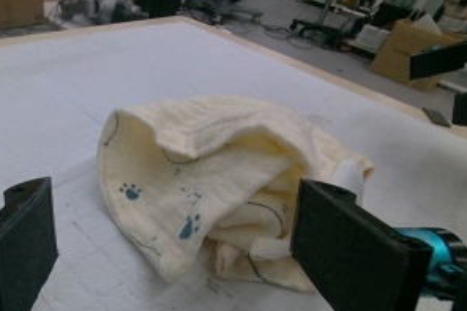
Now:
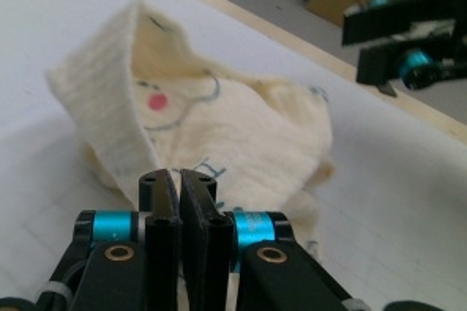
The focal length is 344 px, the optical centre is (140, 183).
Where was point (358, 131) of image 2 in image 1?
[407, 144]
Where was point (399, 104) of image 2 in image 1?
[455, 132]
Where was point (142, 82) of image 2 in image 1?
hidden
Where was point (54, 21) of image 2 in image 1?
[163, 69]
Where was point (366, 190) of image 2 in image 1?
[412, 180]
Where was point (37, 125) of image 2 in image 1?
hidden
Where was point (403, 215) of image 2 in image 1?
[446, 198]
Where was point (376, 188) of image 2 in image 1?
[421, 180]
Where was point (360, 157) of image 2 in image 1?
[407, 160]
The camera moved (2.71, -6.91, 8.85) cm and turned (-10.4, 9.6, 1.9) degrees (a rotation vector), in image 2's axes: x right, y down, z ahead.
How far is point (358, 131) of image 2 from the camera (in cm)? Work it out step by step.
Same point in image 1: (407, 144)
Lens distortion: small
Corrected for the turn = (407, 144) rotated by (10.4, -9.6, -1.9) degrees = (330, 79)
Disparity in y = 79 - 131 = -52 px
Pixels from centre = 79 - 183 = -104 px
Depth = (focal length × move down - pixels from centre × move ahead) / disparity = (344 × (-6.91) - (-104) × 8.85) / (-52) = (-2377.04 - (-920.4)) / (-52) = -1456.64 / (-52) = 28.0 cm
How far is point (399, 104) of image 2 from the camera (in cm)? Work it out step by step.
Same point in image 1: (455, 132)
Lens distortion: small
Corrected for the turn = (455, 132) rotated by (10.4, -9.6, -1.9) degrees = (370, 68)
Disparity in y = 68 - 104 = -36 px
Pixels from centre = 68 - 183 = -115 px
Depth = (focal length × move down - pixels from centre × move ahead) / disparity = (344 × (-6.91) - (-115) × 8.85) / (-36) = (-2377.04 - (-1017.75)) / (-36) = -1359.29 / (-36) = 37.8 cm
